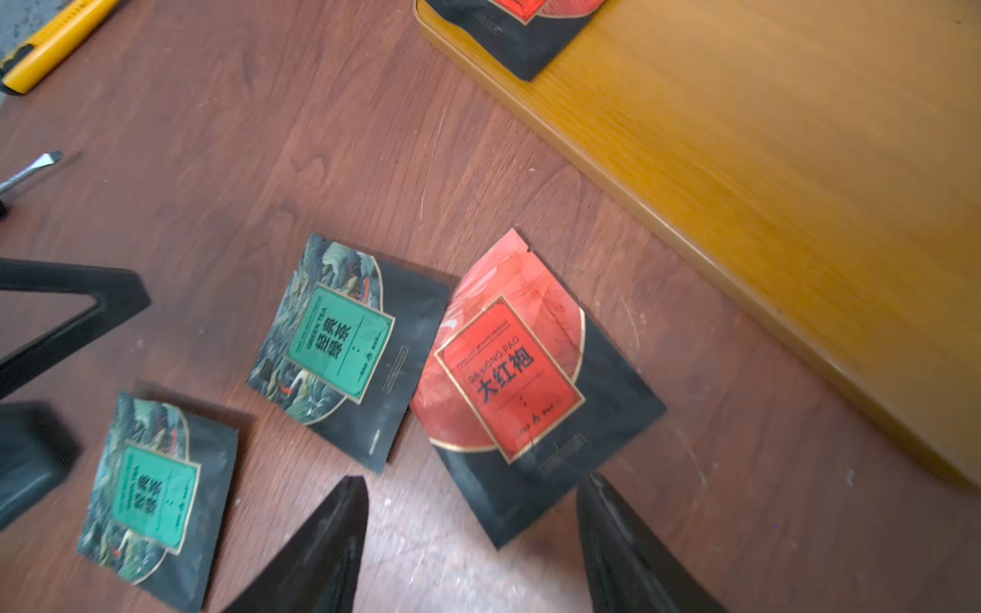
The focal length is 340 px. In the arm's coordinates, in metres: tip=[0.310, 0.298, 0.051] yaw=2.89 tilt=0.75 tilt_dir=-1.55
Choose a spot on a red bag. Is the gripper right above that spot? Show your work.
Red bag: at (509, 376)
Where the gripper would land: (501, 467)
Offset right in the image ≈ 0.004 m
Offset up in the image ≈ 0.033 m
Image right, in the arm's axes = (cos(yaw), sin(yaw)) = (cos(2.89), sin(2.89)) = (-0.969, 0.249)
Image up, in the arm's axes = (-sin(yaw), cos(yaw)) = (-0.249, -0.969)
Move = offset right · image right + offset up · image up = 0.004 · (-0.969, 0.249) + 0.033 · (-0.249, -0.969) = (-0.012, -0.031) m
Goal = tip + move = (0.310, 0.298) + (-0.012, -0.031) = (0.298, 0.267) m
Length of the move = √((-0.012)² + (-0.031)²) = 0.033 m
Lined up (within 0.02 m)? 0.033 ≥ 0.02, so no
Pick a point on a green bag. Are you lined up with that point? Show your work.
Green bag: at (346, 346)
Where the gripper would land: (501, 467)
Offset right in the image ≈ -0.072 m
Offset up in the image ≈ 0.046 m
Image right, in the arm's axes = (cos(yaw), sin(yaw)) = (cos(2.89), sin(2.89)) = (-0.969, 0.249)
Image up, in the arm's axes = (-sin(yaw), cos(yaw)) = (-0.249, -0.969)
Move = offset right · image right + offset up · image up = -0.072 · (-0.969, 0.249) + 0.046 · (-0.249, -0.969) = (0.058, -0.063) m
Goal = tip + move = (0.310, 0.298) + (0.058, -0.063) = (0.368, 0.235) m
Length of the move = √(0.058² + (-0.063)²) = 0.086 m
Lined up (within 0.02 m)? 0.086 ≥ 0.02, so no
